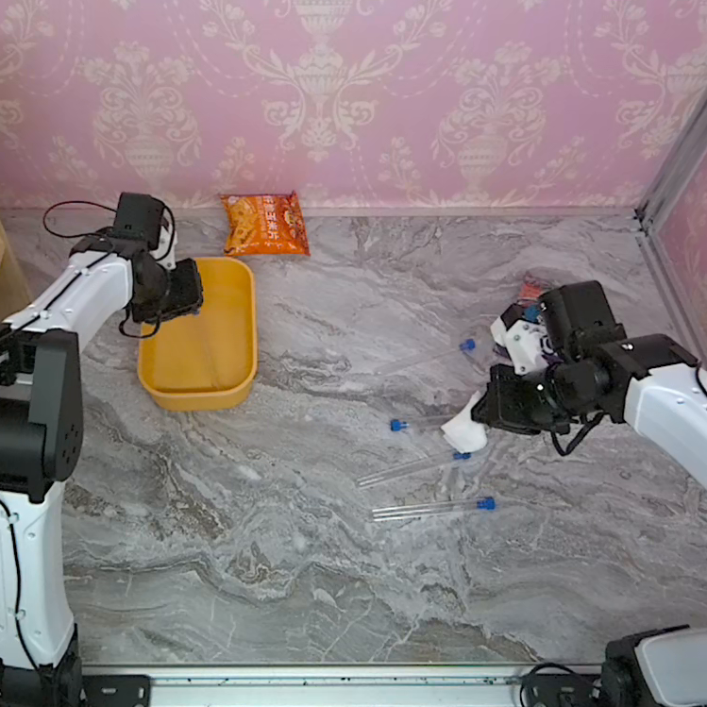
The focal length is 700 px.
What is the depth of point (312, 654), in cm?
79.5
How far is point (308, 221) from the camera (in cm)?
123.2
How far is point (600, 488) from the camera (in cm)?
91.6
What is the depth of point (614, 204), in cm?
126.8
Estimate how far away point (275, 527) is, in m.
0.885
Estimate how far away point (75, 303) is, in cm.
64.2
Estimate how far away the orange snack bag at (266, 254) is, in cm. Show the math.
Endpoints: (224, 254), (309, 255)
Physical span ~ 14.0 cm
Span in pixels = sqrt((309 - 224)**2 + (255 - 254)**2) = 85 px
Distance from the camera = focal length * physical span / span in pixels = 700 * 14.0 / 85 = 115.3 cm
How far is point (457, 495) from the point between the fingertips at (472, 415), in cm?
12.2
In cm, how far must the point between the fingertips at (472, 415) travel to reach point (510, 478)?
13.3
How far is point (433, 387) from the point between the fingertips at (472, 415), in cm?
15.4
